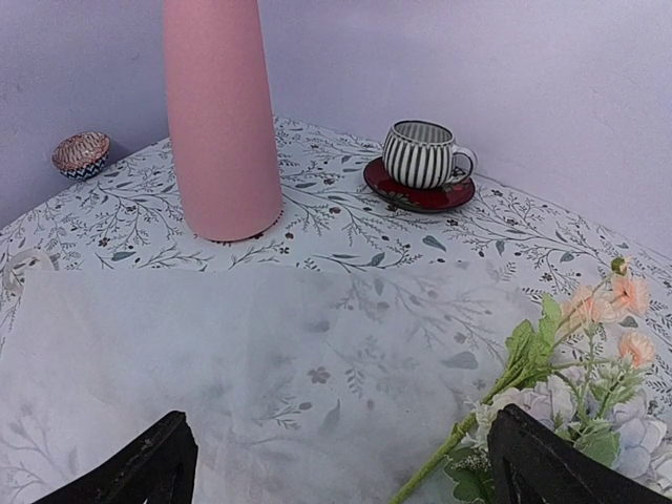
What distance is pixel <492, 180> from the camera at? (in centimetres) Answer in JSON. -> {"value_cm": 53.3}
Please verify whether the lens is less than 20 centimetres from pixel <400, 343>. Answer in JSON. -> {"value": false}
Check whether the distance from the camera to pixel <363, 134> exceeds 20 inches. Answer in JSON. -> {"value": true}
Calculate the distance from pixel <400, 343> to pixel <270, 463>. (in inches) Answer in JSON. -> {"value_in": 5.8}
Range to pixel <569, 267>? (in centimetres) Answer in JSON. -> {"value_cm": 37.6}
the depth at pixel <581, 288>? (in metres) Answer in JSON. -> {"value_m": 0.316}
